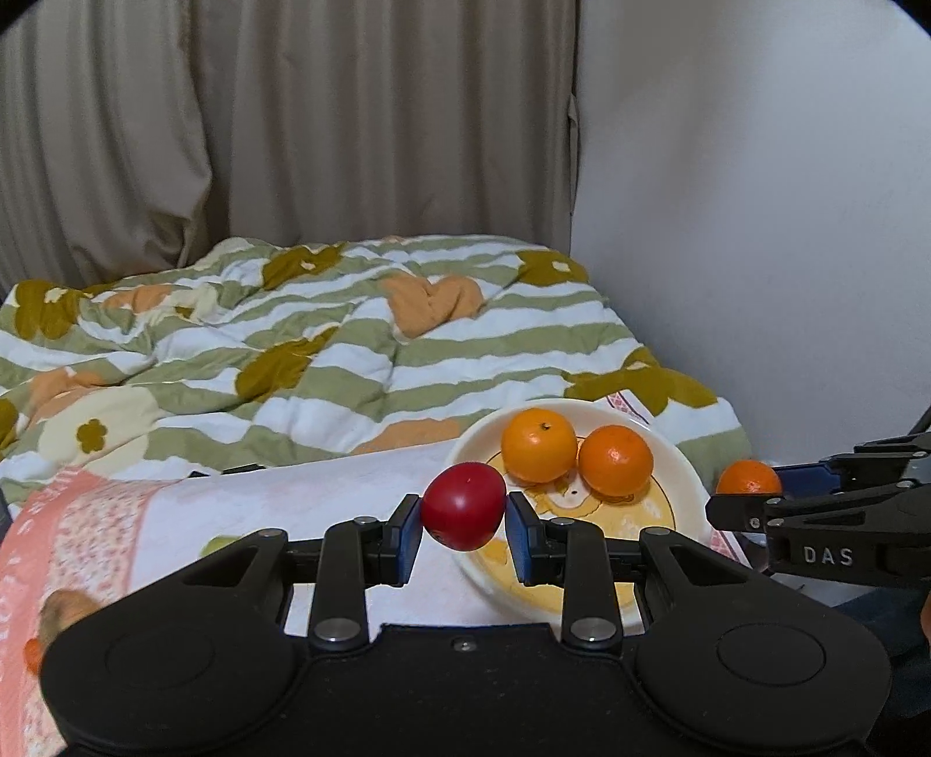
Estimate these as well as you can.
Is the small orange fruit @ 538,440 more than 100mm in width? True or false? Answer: False.
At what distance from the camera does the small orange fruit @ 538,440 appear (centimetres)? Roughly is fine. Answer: 31cm.
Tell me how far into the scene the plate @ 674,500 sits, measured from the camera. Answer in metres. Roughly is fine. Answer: 0.31m.
